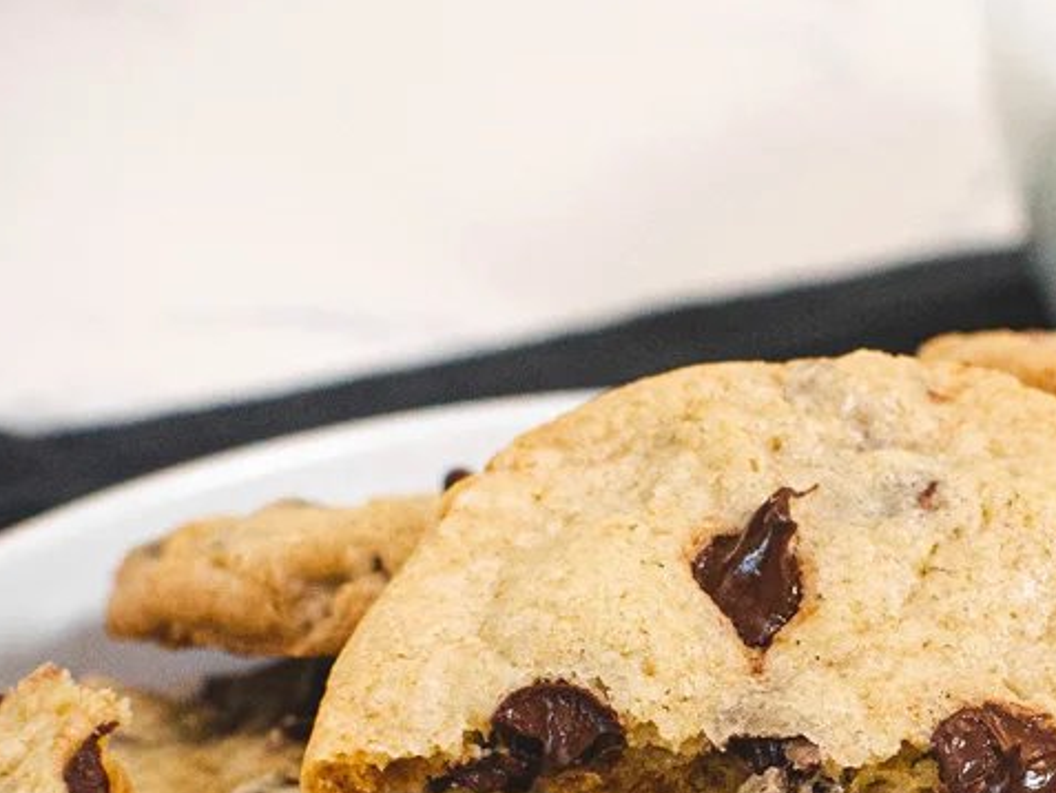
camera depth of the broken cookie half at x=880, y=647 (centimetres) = 31
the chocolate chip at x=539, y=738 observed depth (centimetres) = 31
